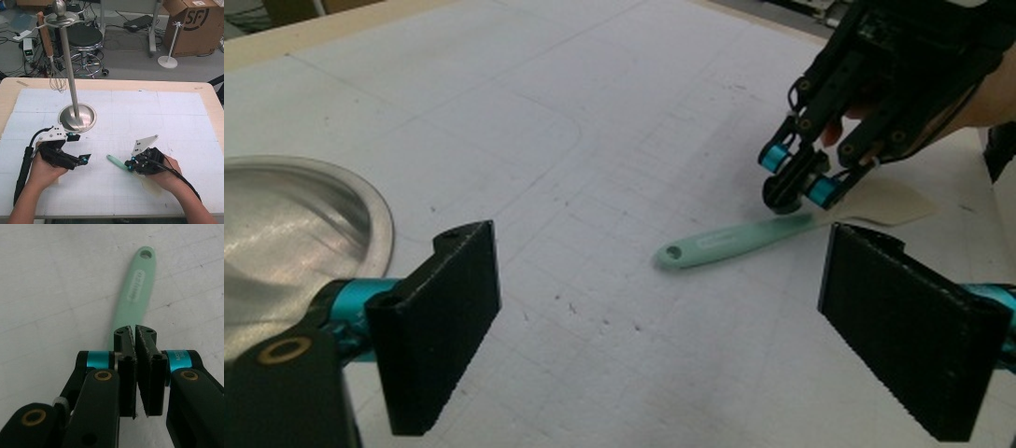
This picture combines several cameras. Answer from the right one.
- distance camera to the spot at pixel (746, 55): 42 centimetres
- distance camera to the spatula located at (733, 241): 22 centimetres
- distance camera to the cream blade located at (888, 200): 28 centimetres
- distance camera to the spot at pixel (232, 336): 16 centimetres
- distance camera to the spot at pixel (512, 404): 15 centimetres
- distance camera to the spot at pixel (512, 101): 30 centimetres
